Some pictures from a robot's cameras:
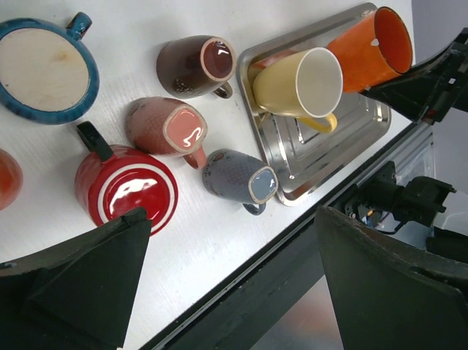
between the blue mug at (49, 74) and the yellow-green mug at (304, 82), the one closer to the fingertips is the blue mug.
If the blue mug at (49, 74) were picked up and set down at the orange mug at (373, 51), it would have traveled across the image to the right.
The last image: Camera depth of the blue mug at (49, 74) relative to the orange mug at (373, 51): closer.
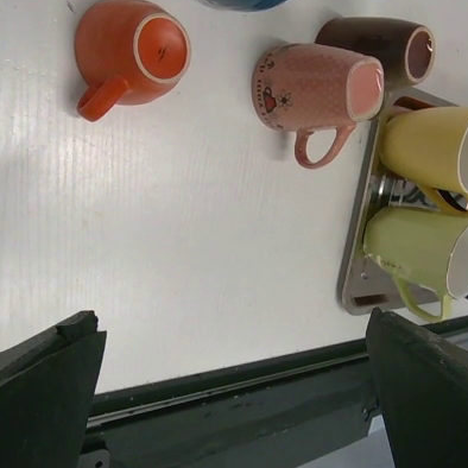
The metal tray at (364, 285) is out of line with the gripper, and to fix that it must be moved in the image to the left.
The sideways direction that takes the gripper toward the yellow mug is right.
